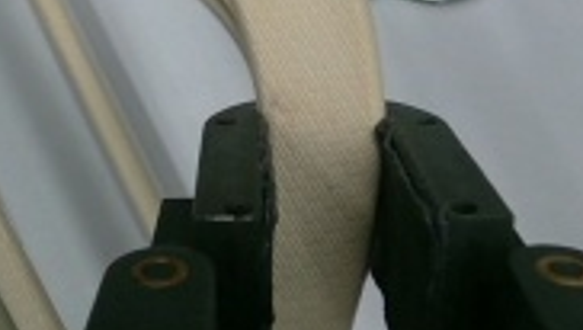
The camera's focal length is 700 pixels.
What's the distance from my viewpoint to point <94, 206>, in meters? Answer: About 0.208m.
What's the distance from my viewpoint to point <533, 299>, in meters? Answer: About 0.066m.
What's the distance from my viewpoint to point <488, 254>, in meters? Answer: About 0.073m.
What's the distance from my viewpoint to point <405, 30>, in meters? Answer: About 0.229m.
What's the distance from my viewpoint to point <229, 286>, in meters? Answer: About 0.072m.
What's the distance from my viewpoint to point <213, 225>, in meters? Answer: About 0.070m.
